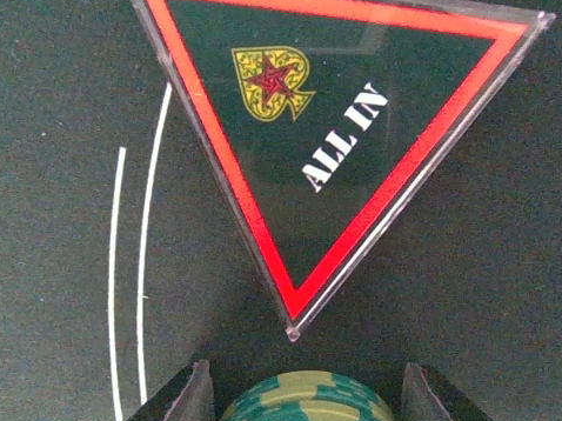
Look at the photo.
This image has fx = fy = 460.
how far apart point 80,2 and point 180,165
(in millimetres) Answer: 32 millimeters
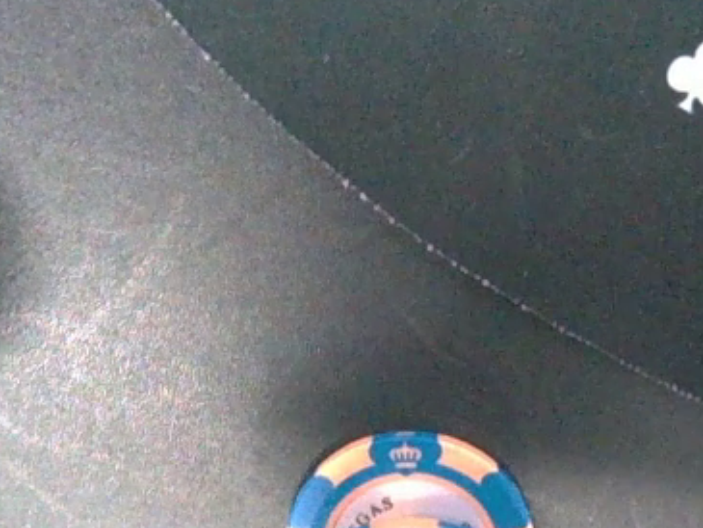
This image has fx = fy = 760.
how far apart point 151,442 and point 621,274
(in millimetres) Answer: 77 millimeters
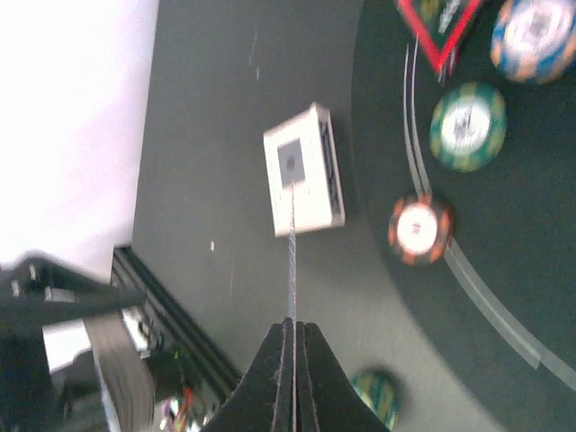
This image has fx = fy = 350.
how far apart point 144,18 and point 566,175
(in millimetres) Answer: 597 millimeters
